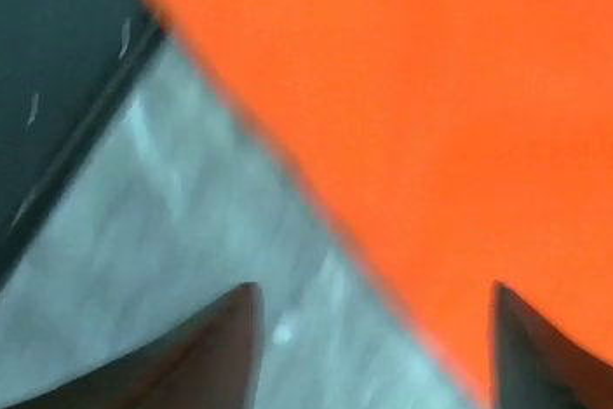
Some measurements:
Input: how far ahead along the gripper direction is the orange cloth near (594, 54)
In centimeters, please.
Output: 8.6cm
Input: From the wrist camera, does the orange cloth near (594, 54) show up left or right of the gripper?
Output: right
